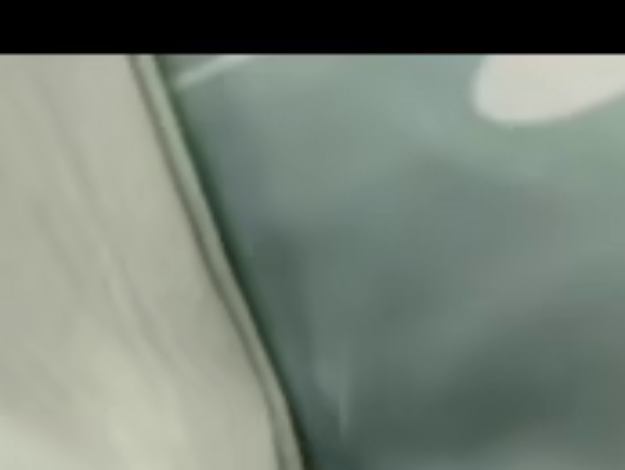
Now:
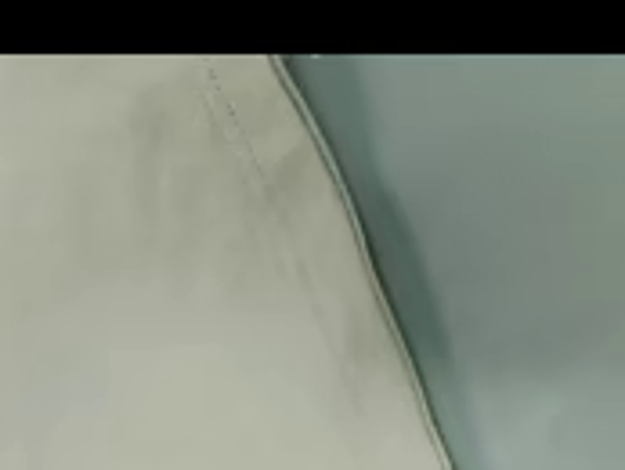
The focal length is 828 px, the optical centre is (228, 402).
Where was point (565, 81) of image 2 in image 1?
out of view
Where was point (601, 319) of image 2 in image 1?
out of view
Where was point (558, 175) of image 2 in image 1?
out of view
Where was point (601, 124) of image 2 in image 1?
out of view
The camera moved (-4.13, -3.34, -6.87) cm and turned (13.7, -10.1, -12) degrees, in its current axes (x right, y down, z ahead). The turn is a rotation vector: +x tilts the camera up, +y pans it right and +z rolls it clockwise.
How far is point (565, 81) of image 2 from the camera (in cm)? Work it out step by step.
In image 1: out of view, so can't triangulate
Estimated depth ≈ 17.9 cm
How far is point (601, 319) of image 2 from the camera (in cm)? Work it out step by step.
In image 1: out of view, so can't triangulate
Estimated depth ≈ 19.5 cm
